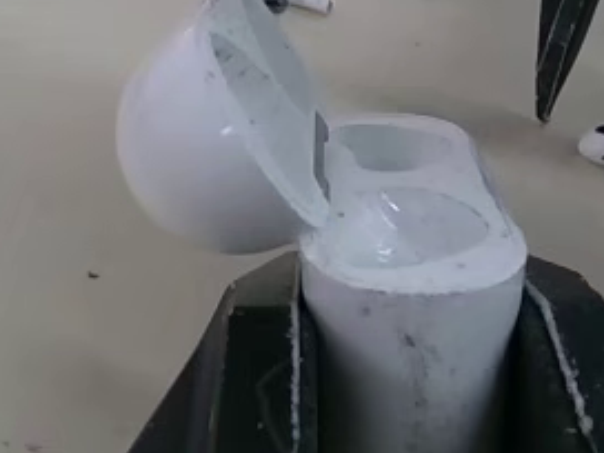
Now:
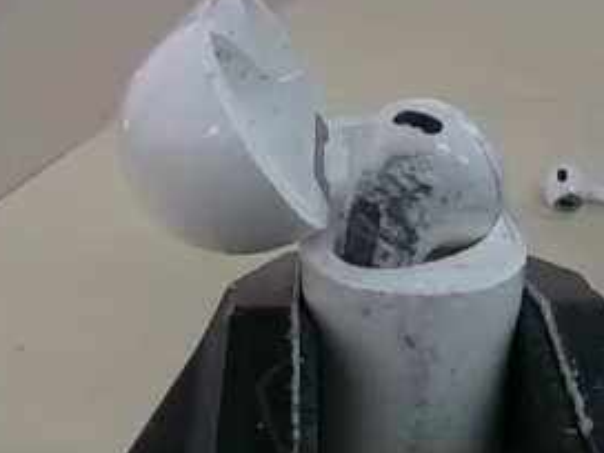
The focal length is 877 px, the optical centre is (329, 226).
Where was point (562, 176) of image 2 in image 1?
out of view
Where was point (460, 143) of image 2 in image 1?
moved
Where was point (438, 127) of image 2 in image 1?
moved
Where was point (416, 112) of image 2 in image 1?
moved
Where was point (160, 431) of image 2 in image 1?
on the gripper
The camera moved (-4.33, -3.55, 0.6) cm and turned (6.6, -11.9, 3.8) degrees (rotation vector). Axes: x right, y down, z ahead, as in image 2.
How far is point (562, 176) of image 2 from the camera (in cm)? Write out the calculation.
In image 1: out of view, so can't triangulate
Depth by eye ≈ 31.5 cm
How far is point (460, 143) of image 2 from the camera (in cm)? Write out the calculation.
In image 1: it moved, so can't triangulate
Depth by eye ≈ 7.9 cm
